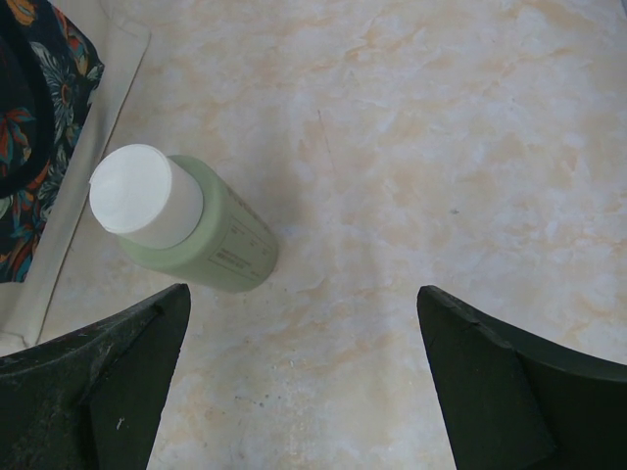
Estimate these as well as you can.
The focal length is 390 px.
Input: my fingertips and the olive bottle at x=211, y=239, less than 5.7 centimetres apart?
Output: No.
